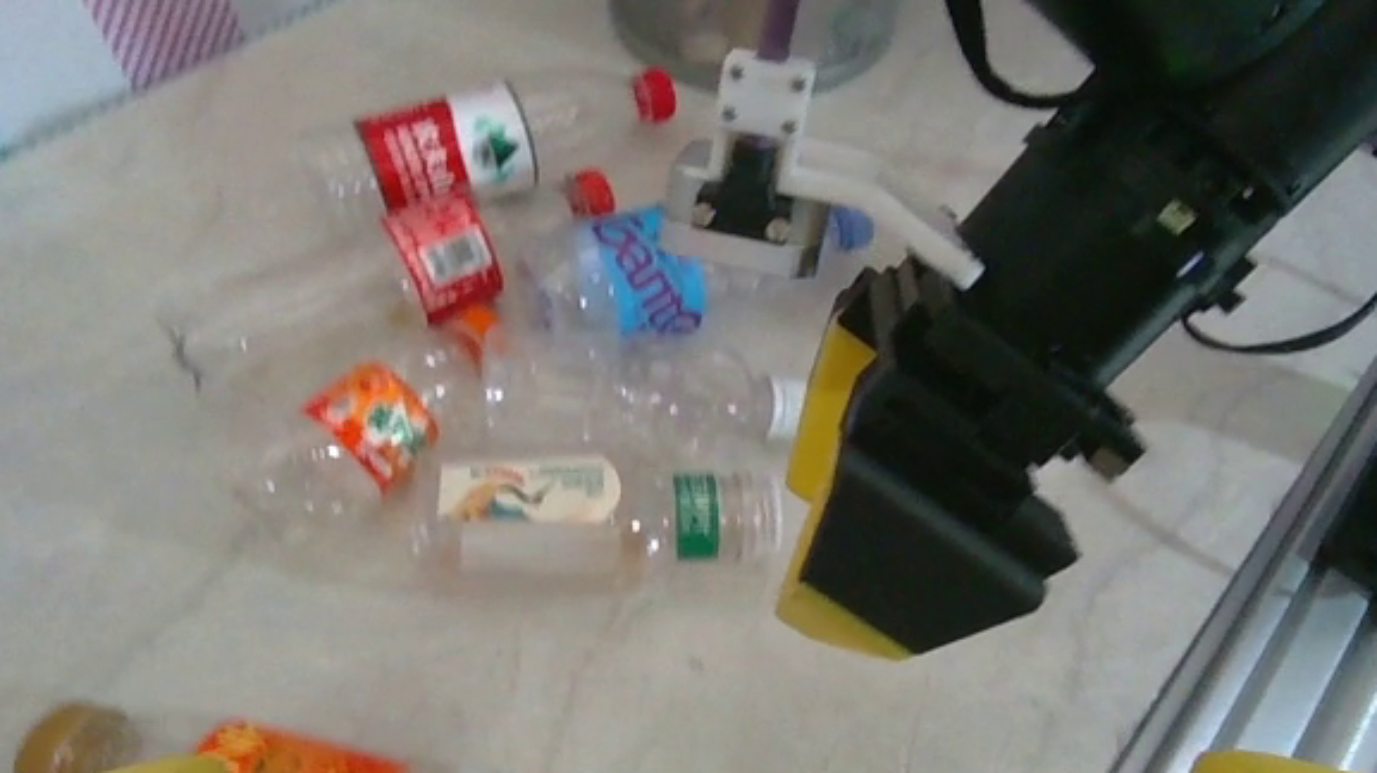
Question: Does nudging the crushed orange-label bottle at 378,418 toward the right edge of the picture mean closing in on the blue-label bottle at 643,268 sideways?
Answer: yes

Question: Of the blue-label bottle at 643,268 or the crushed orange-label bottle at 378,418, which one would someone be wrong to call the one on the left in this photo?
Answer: the blue-label bottle

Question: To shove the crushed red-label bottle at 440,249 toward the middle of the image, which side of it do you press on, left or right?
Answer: left

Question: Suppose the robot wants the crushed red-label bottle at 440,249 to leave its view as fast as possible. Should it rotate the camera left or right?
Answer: right

